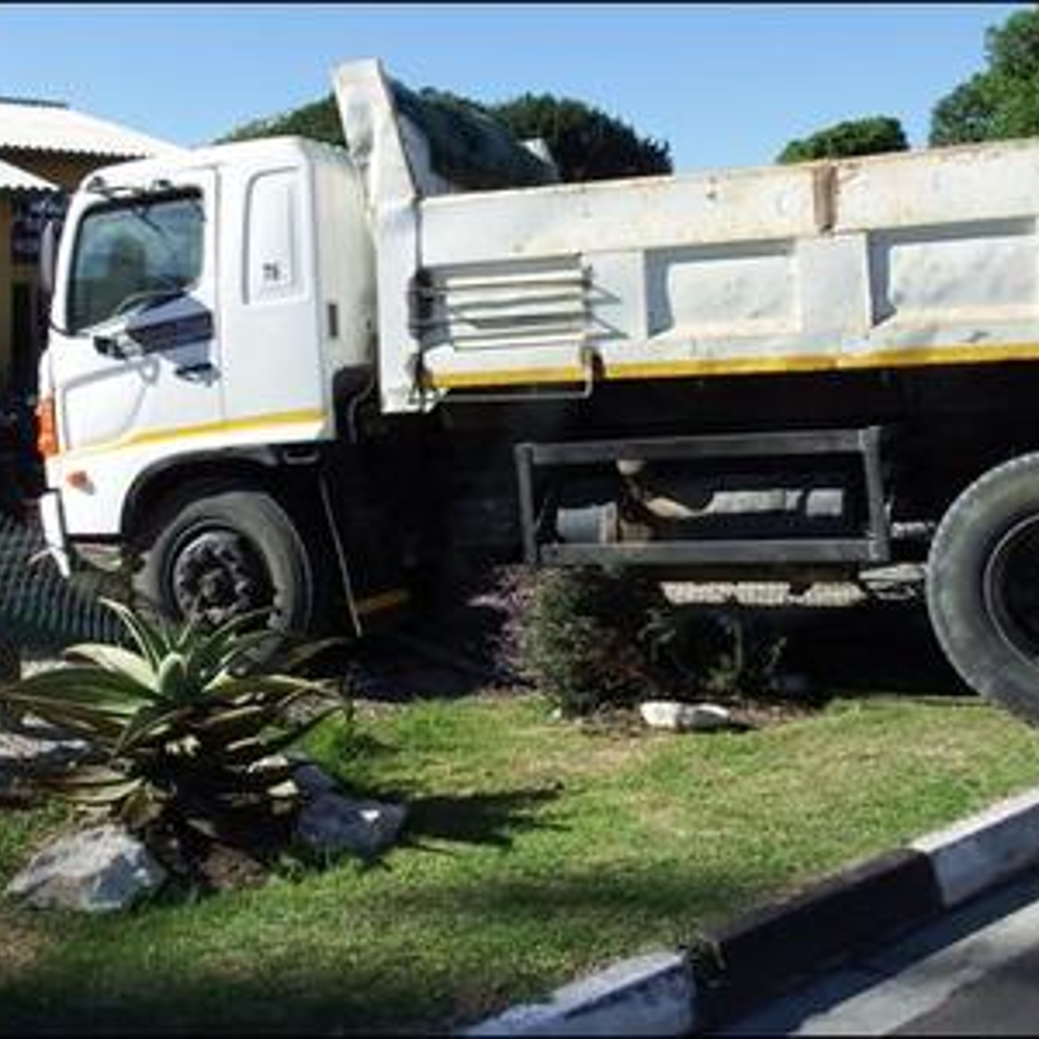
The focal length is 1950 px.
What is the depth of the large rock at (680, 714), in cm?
814.1
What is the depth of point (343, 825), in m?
6.227
